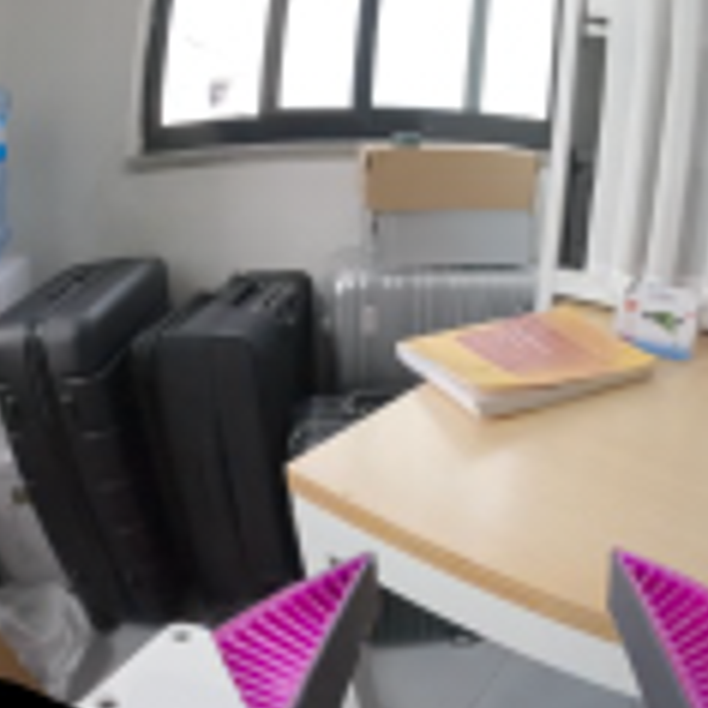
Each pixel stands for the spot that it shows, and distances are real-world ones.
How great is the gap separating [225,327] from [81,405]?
282 millimetres

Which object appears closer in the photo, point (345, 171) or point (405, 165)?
point (405, 165)

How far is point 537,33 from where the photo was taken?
3.851ft

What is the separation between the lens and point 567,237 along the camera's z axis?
744mm

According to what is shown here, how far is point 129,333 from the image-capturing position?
0.90 m

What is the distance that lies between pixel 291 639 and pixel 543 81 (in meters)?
1.47

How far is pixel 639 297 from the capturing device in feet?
1.85

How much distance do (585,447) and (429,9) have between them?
4.100ft

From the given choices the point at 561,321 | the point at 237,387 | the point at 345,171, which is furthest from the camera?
the point at 345,171

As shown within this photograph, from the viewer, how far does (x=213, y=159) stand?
1130 mm

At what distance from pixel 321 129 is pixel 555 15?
70.2 cm

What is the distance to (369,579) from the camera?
13.8cm

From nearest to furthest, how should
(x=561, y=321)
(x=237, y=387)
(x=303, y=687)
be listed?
(x=303, y=687), (x=561, y=321), (x=237, y=387)

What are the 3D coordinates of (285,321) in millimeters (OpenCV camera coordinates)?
(-128, -60, 957)

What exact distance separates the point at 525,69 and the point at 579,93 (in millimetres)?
681

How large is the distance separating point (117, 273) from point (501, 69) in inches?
42.20

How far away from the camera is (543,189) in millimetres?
949

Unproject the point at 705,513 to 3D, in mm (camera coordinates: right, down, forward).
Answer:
(244, 117, 302)

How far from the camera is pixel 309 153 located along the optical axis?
1.13 m

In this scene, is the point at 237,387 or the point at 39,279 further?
the point at 39,279

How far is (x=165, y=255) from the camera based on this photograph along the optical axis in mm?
1203

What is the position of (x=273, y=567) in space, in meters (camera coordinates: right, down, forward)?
(-0.176, 0.410, 0.968)

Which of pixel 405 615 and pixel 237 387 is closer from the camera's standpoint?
pixel 237 387
